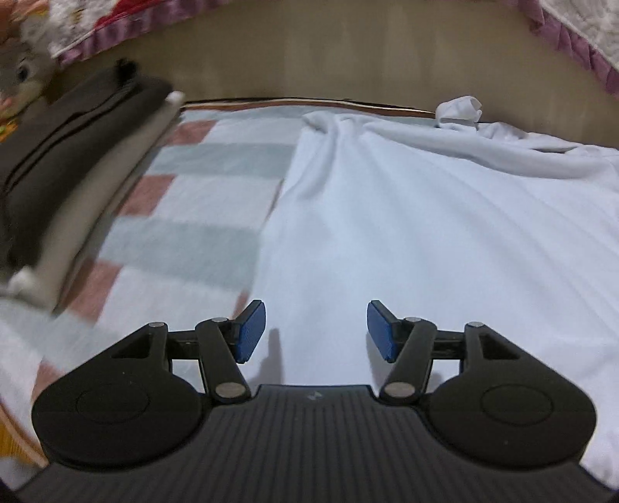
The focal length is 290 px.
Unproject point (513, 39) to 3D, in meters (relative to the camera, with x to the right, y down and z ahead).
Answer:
(0.266, -0.268, 0.243)

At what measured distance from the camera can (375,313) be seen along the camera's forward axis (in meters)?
0.136

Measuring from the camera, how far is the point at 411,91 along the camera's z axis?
364 millimetres

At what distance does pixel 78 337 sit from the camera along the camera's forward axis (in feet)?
0.664

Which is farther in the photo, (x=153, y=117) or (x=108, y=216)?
(x=153, y=117)

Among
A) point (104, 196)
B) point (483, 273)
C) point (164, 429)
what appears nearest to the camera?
point (164, 429)

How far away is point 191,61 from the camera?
0.386 m

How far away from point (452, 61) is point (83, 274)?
52.9 cm

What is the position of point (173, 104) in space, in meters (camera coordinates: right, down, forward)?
(-0.227, -0.223, 0.396)

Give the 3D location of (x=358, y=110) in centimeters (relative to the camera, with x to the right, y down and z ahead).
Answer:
(6.4, -19.0, 38.8)

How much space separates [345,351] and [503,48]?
1.360 feet

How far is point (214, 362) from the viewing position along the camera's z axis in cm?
7.4

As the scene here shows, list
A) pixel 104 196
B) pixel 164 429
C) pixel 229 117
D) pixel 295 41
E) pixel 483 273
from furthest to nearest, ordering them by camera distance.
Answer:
pixel 229 117, pixel 295 41, pixel 104 196, pixel 483 273, pixel 164 429

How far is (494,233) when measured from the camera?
248mm

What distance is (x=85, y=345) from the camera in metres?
0.199

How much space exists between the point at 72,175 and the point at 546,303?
0.483 metres

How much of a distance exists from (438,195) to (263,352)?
0.224m

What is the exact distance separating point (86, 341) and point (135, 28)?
477 millimetres

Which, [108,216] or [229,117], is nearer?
[108,216]

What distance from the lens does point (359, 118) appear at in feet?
1.195

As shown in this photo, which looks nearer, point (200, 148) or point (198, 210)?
point (198, 210)

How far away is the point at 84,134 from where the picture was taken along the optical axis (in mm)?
233

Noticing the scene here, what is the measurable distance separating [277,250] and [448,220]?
16.4cm
